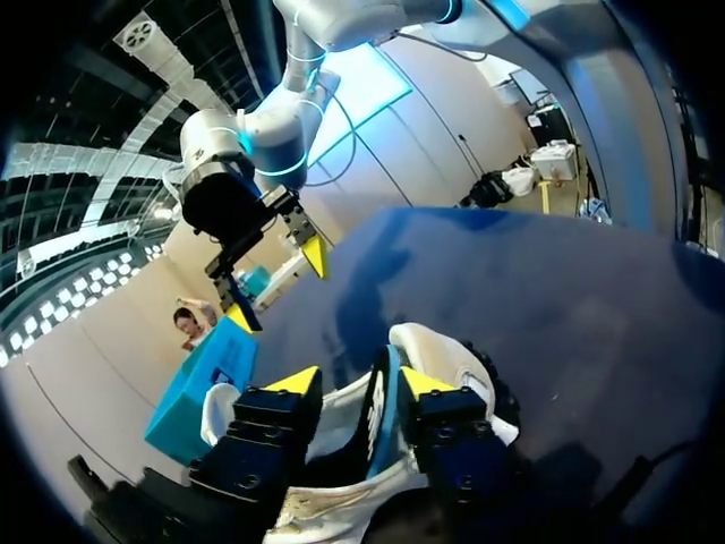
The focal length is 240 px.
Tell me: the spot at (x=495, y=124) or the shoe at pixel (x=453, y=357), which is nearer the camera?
The shoe at pixel (x=453, y=357).
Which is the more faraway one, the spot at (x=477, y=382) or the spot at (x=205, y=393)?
The spot at (x=205, y=393).
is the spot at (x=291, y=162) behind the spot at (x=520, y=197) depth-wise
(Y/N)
N.
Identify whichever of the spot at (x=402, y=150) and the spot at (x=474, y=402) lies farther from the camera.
The spot at (x=402, y=150).
